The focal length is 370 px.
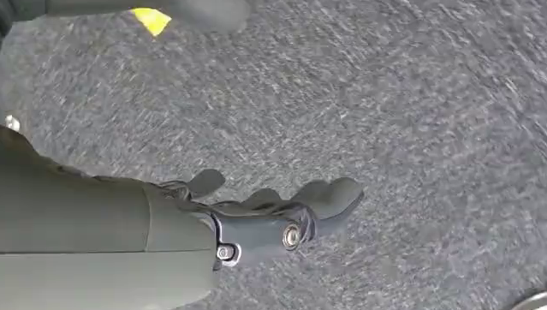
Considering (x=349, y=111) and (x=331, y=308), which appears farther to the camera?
(x=331, y=308)

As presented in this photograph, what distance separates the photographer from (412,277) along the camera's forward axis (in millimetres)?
805

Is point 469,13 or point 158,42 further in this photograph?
point 158,42

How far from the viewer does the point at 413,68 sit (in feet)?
2.037

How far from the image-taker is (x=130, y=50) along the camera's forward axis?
0.780 metres

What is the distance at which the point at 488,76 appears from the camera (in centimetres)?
59.2

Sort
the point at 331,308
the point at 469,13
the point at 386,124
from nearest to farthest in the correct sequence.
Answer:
1. the point at 469,13
2. the point at 386,124
3. the point at 331,308

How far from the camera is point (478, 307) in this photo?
2.576 ft

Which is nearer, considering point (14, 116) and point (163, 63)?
point (163, 63)

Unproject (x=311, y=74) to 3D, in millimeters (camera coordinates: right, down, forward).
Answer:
(68, -149, 678)

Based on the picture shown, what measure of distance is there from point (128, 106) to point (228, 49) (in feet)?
0.995

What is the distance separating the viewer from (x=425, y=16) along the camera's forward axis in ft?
1.907

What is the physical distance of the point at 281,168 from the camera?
788 millimetres

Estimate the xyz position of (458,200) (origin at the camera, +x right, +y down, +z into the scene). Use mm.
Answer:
(341, 84, 699)

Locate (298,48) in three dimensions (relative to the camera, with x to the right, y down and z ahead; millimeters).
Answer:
(44, -193, 665)

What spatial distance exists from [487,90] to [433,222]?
27.1 centimetres

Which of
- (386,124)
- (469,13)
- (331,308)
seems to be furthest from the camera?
(331,308)

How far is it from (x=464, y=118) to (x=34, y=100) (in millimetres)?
1006

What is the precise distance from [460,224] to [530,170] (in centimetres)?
15.4

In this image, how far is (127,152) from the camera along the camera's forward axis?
3.002 ft

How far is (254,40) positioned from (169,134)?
311 millimetres

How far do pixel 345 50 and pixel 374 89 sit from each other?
8.5 centimetres

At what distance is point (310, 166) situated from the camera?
76.5cm
